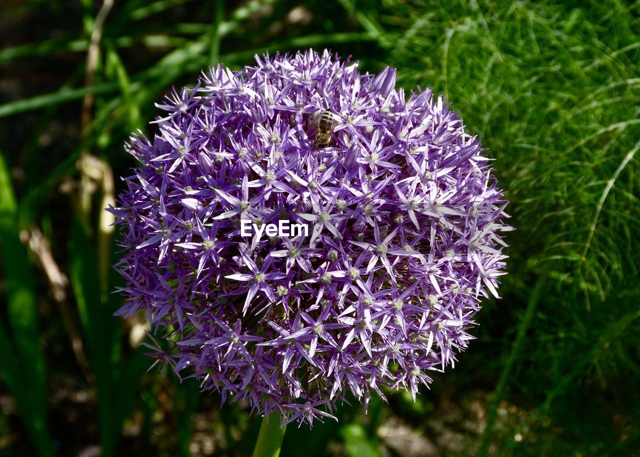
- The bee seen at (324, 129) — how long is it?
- 1.3 centimeters
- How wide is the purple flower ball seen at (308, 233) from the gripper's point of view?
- 12.3 centimeters
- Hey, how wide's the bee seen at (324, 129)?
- 0.4 centimeters
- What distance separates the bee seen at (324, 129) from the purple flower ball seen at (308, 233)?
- 3.9 centimeters
